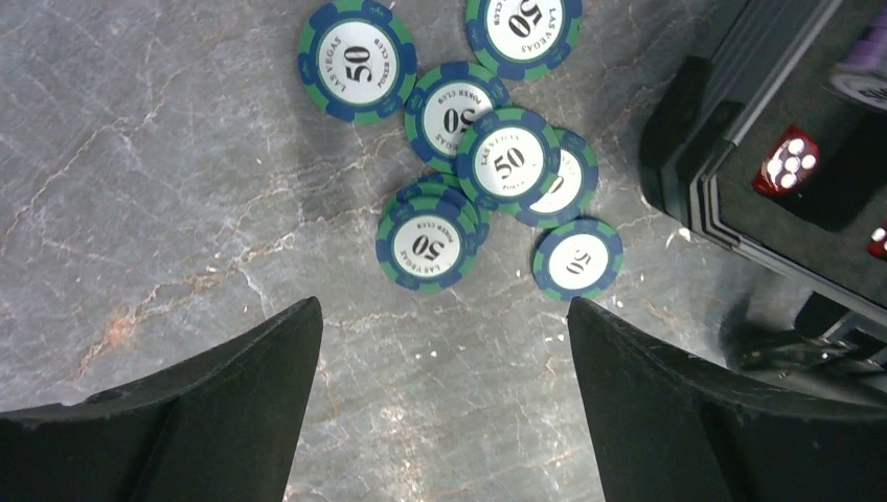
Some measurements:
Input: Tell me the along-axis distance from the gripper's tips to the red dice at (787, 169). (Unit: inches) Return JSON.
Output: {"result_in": 1.0}
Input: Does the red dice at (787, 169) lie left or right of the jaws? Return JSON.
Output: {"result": "right"}
